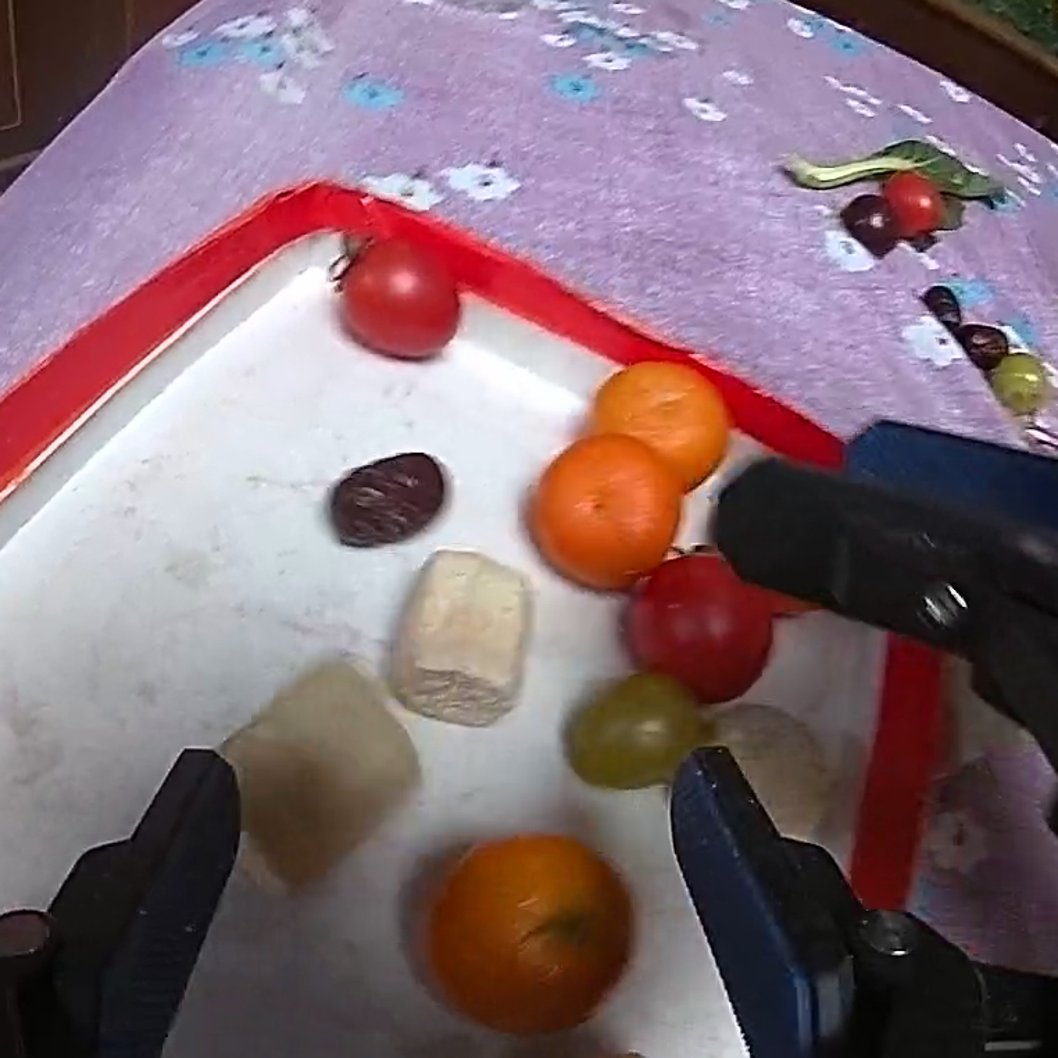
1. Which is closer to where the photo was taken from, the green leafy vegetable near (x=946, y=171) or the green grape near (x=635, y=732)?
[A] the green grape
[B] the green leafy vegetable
A
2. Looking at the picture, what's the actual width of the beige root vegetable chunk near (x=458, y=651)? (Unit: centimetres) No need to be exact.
2 cm
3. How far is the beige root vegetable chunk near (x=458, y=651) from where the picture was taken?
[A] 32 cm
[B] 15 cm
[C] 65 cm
B
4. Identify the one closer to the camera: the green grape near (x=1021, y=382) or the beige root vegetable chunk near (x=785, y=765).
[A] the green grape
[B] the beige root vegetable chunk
B
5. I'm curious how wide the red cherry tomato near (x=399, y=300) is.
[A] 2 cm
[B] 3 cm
B
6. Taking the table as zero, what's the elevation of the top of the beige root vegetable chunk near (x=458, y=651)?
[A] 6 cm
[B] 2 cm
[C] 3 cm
C
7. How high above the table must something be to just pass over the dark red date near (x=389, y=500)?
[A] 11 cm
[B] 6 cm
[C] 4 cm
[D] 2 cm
D
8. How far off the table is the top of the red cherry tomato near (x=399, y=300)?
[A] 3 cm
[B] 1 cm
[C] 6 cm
A
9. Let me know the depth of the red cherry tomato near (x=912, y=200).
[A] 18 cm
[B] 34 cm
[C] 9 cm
B
